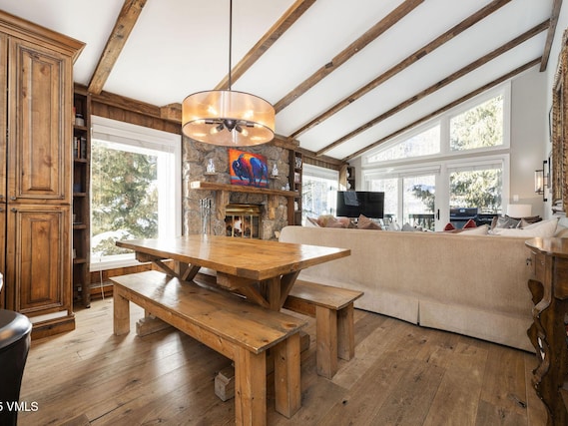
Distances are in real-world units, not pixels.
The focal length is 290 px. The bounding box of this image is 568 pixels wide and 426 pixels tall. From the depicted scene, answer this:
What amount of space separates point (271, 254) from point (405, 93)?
5.09 meters

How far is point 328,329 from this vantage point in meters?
1.61

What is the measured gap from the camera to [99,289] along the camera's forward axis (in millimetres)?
3245

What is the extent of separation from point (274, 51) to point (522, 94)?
5.14 meters

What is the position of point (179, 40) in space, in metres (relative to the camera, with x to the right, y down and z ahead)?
(-1.07, -1.77, 2.94)

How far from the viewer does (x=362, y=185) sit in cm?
771

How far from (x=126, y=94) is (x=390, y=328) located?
382cm

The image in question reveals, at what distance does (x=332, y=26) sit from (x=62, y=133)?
119 inches

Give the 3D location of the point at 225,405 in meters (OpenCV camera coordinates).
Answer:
(-0.28, 0.93, 1.39)

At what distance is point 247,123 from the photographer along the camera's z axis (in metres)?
2.27

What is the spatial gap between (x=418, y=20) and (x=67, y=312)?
4919 millimetres

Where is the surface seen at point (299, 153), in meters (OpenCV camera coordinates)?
(0.35, -1.29, 6.13)

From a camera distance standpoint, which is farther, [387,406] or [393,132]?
[393,132]

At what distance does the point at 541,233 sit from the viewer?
1940mm

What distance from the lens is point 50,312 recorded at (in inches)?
86.2

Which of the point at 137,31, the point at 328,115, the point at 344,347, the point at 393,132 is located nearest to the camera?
the point at 344,347

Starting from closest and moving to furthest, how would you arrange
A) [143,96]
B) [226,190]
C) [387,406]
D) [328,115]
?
[387,406]
[143,96]
[226,190]
[328,115]

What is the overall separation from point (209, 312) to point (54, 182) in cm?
175

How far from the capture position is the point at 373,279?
2.54 metres

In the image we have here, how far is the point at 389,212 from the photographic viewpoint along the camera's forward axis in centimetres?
729

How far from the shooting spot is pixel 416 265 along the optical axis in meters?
2.28

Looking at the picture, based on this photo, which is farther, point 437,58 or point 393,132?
point 393,132

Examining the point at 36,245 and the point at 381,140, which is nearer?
the point at 36,245
